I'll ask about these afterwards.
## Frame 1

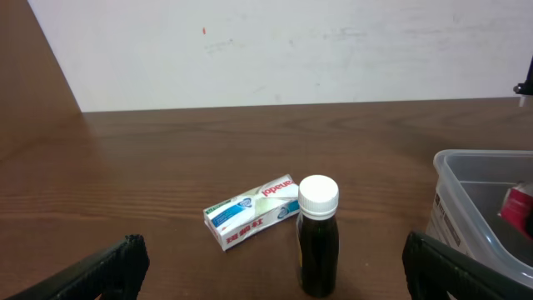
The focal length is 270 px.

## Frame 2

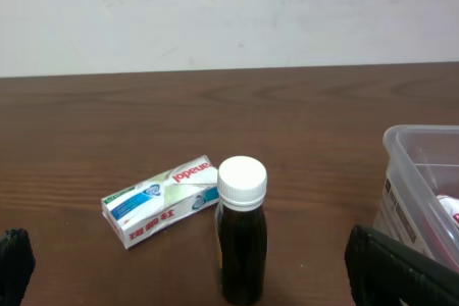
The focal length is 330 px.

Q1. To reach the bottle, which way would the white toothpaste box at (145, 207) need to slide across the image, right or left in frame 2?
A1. right

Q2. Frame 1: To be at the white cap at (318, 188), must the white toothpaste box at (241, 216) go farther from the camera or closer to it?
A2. closer

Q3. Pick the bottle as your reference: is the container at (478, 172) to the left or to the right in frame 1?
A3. right

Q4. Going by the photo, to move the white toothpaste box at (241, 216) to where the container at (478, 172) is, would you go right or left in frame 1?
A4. right

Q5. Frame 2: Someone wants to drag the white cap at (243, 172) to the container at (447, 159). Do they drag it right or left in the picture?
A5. right

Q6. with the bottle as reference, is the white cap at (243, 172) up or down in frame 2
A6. up

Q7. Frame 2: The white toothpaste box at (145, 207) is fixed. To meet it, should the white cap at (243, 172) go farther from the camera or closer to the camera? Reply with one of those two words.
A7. farther

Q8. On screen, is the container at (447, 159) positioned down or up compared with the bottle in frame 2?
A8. up

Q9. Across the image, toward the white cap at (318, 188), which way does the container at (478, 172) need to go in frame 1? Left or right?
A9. left

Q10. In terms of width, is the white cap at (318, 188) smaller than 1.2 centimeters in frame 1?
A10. No

